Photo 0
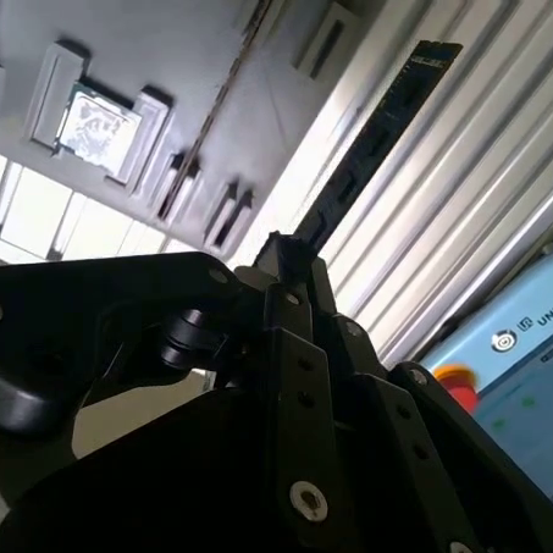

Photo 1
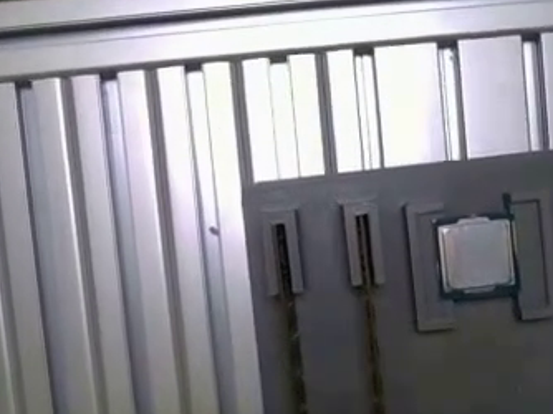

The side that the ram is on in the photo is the right.
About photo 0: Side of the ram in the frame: right.
